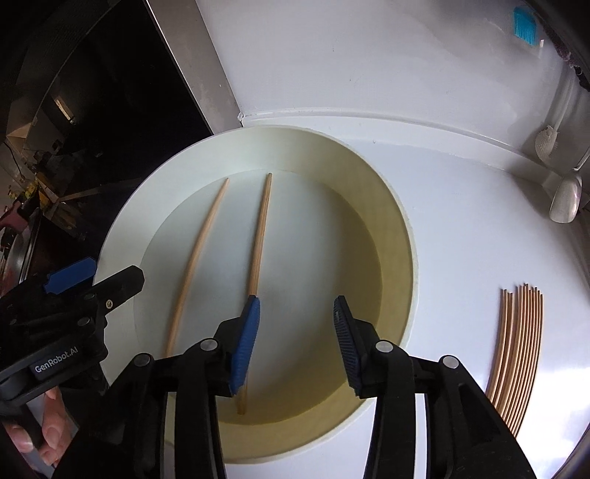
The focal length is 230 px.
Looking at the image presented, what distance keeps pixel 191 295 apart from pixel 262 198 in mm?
121

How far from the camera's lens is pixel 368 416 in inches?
5.77

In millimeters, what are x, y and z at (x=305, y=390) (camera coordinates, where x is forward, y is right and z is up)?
(147, 7, -105)

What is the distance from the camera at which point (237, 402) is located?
5.81 inches

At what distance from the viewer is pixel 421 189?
9.18 inches

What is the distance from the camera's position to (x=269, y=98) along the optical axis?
260 millimetres

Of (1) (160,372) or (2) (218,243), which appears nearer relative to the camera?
(1) (160,372)

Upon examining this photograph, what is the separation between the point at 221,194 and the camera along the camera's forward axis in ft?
0.787

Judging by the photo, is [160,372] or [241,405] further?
[241,405]

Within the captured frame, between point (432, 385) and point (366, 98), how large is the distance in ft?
0.981

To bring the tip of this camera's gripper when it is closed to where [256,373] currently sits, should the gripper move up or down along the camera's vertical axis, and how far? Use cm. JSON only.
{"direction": "down", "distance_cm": 6.0}

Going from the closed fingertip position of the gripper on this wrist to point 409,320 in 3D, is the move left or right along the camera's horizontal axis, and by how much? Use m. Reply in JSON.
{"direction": "right", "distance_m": 0.059}

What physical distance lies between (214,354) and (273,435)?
94 mm

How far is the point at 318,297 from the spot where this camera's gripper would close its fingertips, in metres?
0.051

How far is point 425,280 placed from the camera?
18.9 centimetres

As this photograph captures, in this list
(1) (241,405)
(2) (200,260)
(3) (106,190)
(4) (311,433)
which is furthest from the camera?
(3) (106,190)

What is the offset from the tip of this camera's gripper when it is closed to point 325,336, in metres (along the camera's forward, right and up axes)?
(0.034, 0.022, -0.030)

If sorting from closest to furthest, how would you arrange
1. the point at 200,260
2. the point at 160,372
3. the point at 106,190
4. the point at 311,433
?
1. the point at 160,372
2. the point at 311,433
3. the point at 200,260
4. the point at 106,190

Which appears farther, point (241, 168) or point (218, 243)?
point (241, 168)

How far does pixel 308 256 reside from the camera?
194 millimetres

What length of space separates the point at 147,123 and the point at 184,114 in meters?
0.068

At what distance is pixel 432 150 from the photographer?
257 mm

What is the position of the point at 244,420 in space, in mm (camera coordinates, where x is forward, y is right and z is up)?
(139, -41, -136)

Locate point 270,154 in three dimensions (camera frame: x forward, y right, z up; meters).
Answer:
(0.225, -0.026, 0.101)

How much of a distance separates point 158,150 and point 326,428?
1.205ft

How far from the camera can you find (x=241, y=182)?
0.803 ft

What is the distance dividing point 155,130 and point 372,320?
333mm
